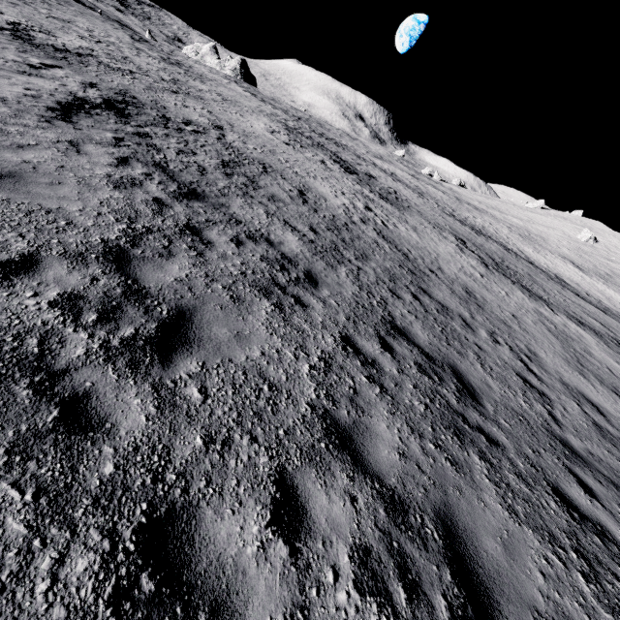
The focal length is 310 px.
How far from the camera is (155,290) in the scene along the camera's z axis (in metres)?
4.47

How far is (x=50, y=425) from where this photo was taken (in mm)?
2473

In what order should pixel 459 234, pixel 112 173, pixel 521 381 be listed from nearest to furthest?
1. pixel 112 173
2. pixel 521 381
3. pixel 459 234

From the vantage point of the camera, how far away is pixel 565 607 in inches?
128

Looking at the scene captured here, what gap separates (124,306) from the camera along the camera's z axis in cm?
393

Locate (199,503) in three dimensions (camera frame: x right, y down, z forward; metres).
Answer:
(-0.90, 1.56, 2.51)

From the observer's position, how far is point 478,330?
32.7ft

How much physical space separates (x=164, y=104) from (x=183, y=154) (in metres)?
8.61

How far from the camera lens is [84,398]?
2777 mm

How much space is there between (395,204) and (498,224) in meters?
36.3

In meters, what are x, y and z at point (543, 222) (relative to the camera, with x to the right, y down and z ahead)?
(52.83, -19.80, 70.00)

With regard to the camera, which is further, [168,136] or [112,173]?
[168,136]

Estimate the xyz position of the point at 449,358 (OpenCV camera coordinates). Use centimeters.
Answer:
(330, 116, 736)

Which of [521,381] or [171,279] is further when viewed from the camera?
[521,381]

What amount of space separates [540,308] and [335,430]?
59.1 ft

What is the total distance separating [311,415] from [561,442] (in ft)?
19.8

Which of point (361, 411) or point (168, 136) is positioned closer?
point (361, 411)

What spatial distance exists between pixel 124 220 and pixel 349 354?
4.77 meters

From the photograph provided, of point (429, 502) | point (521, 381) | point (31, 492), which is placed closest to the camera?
point (31, 492)

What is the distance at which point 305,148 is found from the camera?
28.0 m

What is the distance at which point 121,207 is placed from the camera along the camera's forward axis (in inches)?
239

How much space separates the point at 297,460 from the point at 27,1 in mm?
42453

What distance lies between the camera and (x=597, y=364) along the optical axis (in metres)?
12.9
